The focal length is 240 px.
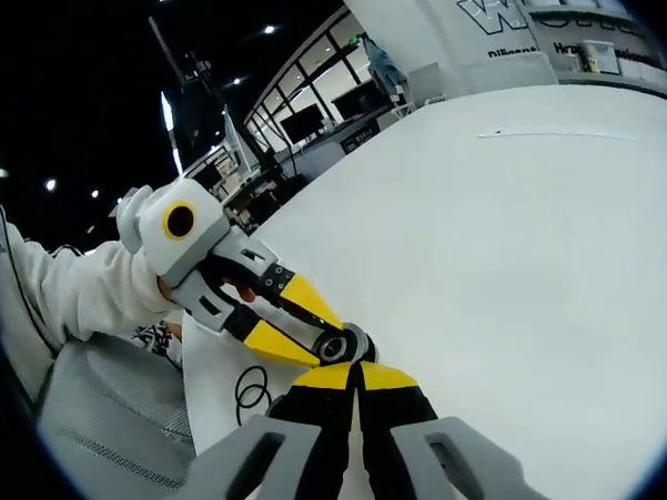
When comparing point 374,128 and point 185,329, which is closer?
point 185,329

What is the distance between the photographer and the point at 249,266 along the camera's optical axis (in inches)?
6.50

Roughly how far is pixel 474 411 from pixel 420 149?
43.5 cm

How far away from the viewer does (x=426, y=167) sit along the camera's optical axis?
31.6 cm

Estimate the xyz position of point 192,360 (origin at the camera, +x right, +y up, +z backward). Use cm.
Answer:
(-20.7, -15.8, -26.9)

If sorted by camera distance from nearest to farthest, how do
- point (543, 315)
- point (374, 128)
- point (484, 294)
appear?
point (543, 315) < point (484, 294) < point (374, 128)

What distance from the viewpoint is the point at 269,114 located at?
4352 mm

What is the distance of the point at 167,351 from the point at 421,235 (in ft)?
2.891

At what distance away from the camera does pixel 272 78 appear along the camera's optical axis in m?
3.427

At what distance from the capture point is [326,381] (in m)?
0.086

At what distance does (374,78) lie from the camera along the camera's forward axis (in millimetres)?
1880

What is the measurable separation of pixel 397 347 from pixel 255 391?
0.419ft

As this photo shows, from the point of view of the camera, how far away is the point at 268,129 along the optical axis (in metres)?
4.539

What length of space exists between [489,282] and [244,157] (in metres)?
0.699

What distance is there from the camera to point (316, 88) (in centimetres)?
333.4

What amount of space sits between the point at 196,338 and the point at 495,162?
0.496 m

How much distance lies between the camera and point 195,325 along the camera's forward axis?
1.167 feet

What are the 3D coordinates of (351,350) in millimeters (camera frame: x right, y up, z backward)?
(10, -60, -130)

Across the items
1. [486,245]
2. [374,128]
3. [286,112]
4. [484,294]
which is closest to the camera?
[484,294]

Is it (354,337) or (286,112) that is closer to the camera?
(354,337)

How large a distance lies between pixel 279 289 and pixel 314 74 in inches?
165.34

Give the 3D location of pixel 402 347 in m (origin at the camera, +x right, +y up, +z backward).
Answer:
(0.042, -0.061, -0.133)

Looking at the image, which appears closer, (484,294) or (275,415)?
(275,415)
